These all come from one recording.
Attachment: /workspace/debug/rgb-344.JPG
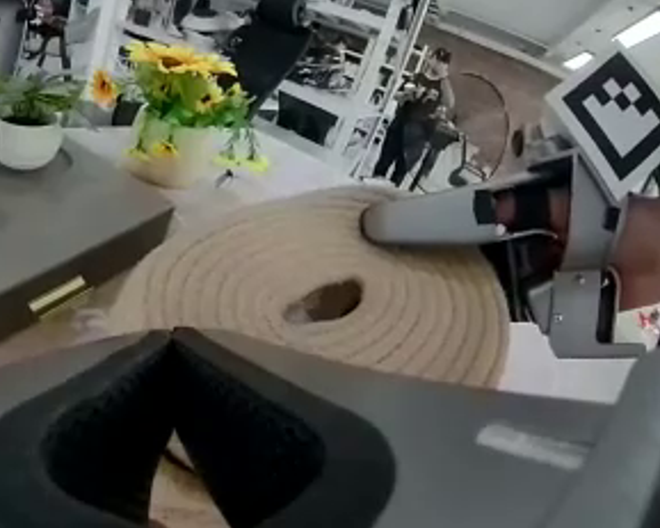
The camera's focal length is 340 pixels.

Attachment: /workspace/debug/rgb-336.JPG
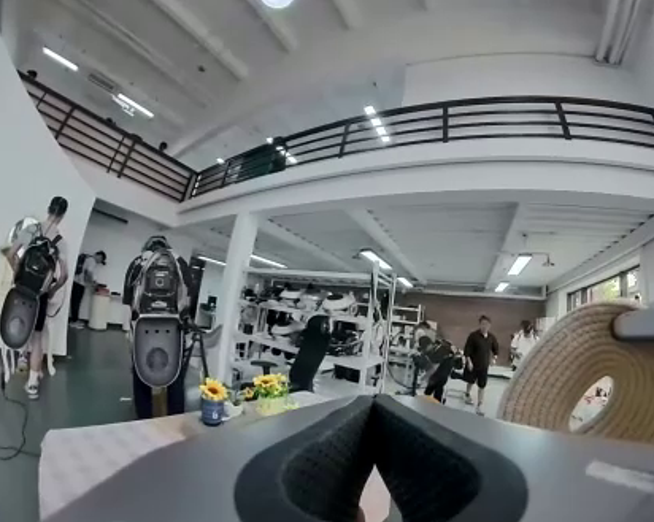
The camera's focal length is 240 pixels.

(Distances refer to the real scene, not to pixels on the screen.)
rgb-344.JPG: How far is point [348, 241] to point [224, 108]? approx. 0.220m
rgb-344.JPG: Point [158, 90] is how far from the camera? approx. 0.286m
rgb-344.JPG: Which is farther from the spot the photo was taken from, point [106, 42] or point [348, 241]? point [106, 42]
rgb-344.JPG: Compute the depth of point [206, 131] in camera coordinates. approx. 0.341m
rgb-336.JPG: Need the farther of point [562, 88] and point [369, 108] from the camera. point [369, 108]
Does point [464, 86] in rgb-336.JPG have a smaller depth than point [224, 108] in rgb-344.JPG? no
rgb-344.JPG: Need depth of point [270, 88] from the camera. approx. 1.178m
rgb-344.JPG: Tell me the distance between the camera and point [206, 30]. approx. 1.750m
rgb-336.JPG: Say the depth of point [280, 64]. approx. 4.602m
